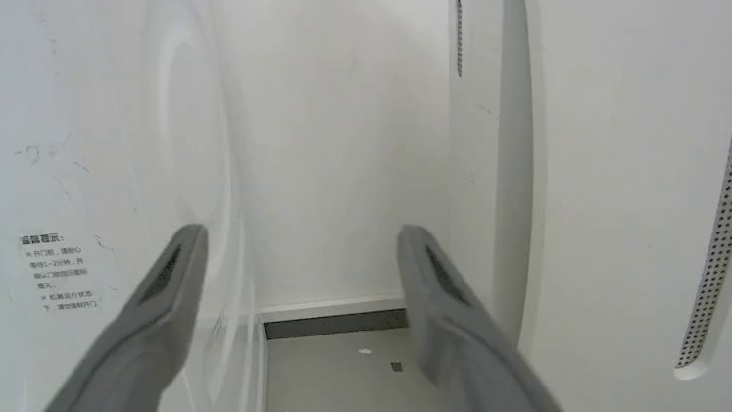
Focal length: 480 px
Which is the more distant of the surface at [619, 215] and the surface at [15, 398]? Answer: the surface at [619, 215]
distance from camera to the white FEELBIRD appliance at [629, 158]? [inches] Answer: 17.0 inches
Can you tell how far the surface at [350, 233] is from the camera? [inches] Answer: 32.5 inches
